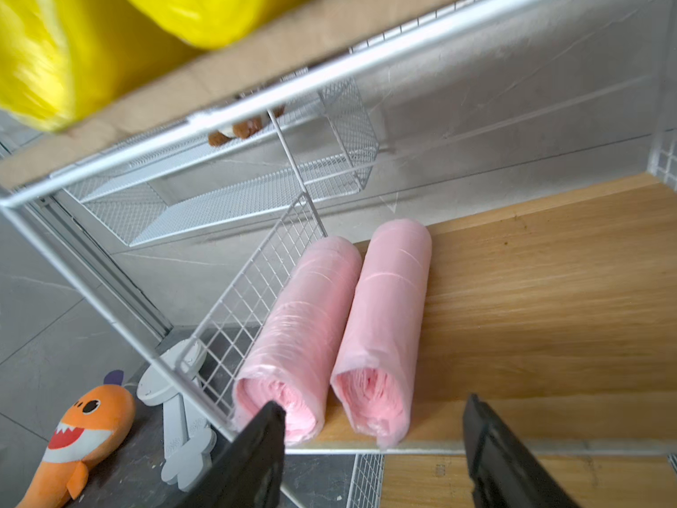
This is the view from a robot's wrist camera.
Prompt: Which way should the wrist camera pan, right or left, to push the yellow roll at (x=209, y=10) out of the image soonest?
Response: right

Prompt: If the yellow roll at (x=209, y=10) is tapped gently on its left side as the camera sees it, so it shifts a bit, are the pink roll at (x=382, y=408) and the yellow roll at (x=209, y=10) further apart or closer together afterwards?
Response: closer together

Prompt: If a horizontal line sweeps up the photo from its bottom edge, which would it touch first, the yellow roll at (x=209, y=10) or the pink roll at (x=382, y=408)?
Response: the pink roll

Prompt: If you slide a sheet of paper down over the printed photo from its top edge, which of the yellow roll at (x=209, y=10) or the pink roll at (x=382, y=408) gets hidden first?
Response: the yellow roll

